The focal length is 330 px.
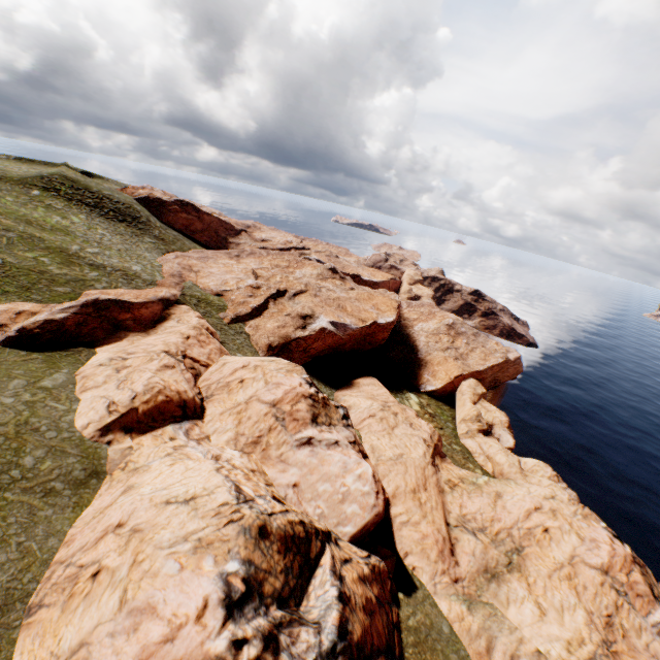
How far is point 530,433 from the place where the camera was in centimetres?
5147

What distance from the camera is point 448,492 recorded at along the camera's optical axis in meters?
28.8

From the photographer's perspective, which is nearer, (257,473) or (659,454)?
(257,473)

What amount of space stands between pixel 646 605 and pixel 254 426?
2832 cm

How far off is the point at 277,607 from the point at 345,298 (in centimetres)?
4710

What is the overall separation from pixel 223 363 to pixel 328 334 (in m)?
15.1

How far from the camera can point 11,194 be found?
44438mm

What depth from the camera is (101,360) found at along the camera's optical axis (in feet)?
80.0

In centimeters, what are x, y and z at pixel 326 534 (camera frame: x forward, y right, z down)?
(1603, -18, 994)

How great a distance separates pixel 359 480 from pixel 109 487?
13.8m

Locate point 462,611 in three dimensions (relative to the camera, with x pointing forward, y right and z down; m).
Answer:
(19.36, 7.77, 16.49)

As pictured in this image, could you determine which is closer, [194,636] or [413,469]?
[194,636]

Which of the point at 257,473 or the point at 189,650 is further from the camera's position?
the point at 257,473

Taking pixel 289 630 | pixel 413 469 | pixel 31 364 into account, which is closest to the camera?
pixel 289 630

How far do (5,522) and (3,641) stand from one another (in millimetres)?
4421

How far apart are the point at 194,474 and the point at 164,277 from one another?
115 feet

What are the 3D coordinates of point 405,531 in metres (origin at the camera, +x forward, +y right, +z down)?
(23.12, 5.31, 14.13)

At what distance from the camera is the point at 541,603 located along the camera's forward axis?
21.2 m

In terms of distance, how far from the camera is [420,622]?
729 inches

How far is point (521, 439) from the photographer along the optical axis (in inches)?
1946

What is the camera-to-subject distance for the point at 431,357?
190ft

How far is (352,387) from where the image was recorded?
40688mm

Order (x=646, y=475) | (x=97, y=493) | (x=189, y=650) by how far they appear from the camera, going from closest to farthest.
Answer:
(x=189, y=650)
(x=97, y=493)
(x=646, y=475)
